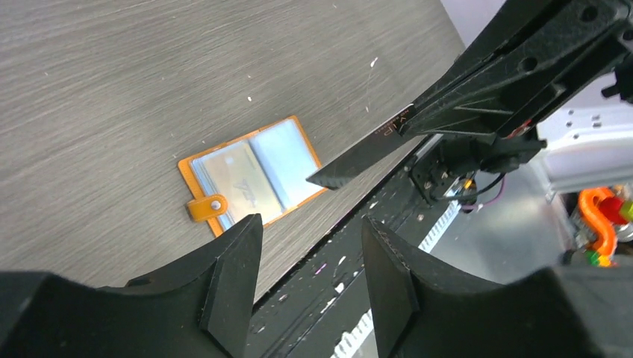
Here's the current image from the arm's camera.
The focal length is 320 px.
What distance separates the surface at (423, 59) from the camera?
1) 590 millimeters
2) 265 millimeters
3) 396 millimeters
1)
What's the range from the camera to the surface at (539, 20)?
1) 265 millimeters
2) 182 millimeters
2)
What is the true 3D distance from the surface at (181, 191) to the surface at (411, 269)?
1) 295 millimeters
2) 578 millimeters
1)
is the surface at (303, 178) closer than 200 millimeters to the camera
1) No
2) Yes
1)
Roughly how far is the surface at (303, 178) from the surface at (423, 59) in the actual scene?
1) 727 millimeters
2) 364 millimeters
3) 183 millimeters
2)
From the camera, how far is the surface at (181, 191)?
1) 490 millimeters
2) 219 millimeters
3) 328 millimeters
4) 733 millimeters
3)
